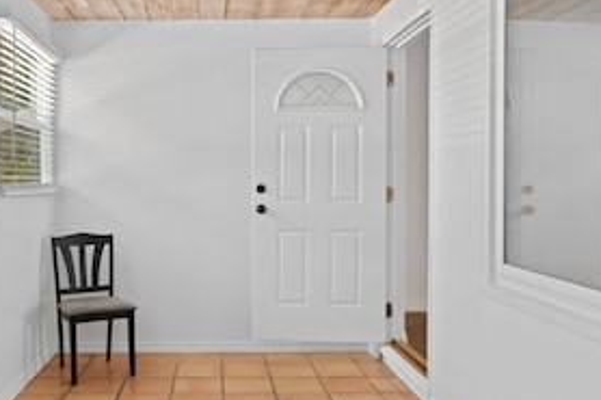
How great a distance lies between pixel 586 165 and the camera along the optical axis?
267 cm

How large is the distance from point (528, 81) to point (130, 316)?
9.10 feet

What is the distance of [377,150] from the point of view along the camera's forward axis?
5553mm

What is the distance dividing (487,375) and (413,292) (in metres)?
3.75

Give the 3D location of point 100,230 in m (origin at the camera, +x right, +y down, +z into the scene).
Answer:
(-1.38, 0.21, 5.57)

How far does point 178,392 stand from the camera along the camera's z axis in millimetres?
4625

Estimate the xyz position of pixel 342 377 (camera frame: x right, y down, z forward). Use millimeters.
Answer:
(237, 1063, 5107)

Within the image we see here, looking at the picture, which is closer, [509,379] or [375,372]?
[509,379]

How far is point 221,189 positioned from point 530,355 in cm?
303

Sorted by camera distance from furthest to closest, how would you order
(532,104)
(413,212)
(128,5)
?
1. (413,212)
2. (128,5)
3. (532,104)

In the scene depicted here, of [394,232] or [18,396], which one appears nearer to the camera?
[18,396]

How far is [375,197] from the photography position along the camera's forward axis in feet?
18.2

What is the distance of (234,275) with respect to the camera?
225 inches

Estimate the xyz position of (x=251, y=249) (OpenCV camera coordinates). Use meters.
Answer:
(-0.34, 0.33, 5.62)

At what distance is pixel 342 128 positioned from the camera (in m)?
5.54

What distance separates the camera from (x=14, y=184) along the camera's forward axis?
14.2 feet

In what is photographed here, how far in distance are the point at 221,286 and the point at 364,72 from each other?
5.70 feet

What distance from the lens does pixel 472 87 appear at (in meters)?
3.67

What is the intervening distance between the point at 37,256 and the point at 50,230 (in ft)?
1.49

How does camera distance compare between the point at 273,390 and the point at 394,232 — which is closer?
the point at 273,390

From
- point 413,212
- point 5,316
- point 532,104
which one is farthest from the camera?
point 413,212

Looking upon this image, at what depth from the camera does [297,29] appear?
18.8 ft

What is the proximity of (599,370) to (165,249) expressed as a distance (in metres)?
3.59
